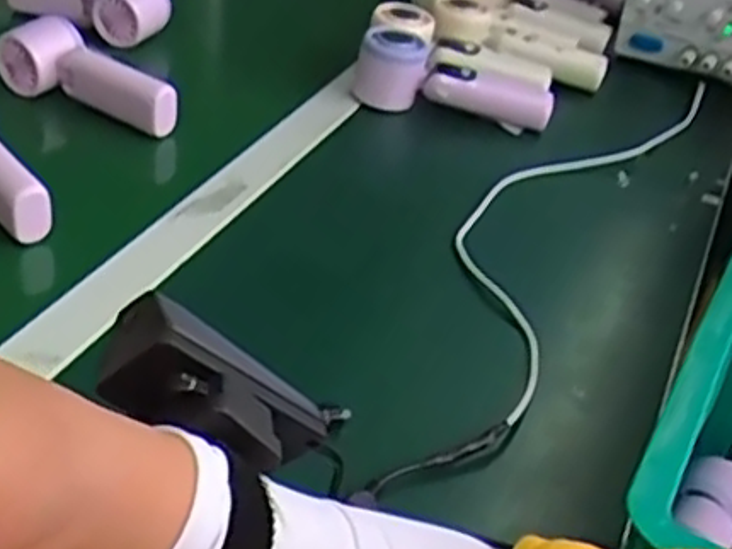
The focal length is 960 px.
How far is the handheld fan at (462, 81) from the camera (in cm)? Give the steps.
Opposite edges: (355, 65), (553, 101)
Physical size: about 17.7 cm
Apparent size = sqrt((553 - 355)^2 + (101 - 65)^2) = 201 px
Distance = focal length * physical size / apparent size = 960 * 17.7 / 201 = 84.5 cm
